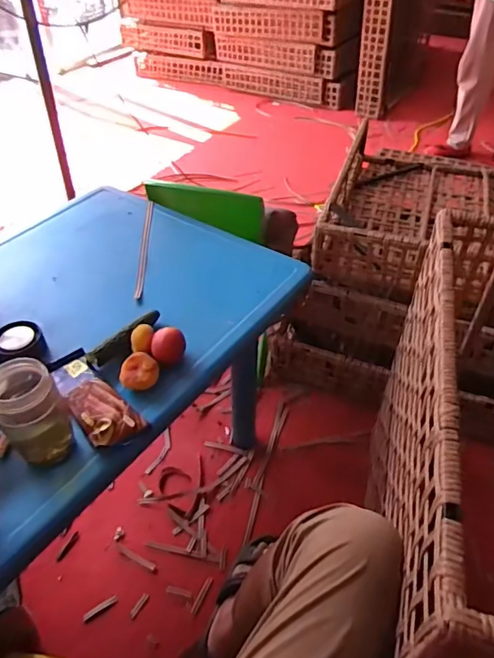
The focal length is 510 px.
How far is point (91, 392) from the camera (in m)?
0.69
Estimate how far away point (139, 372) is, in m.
0.71
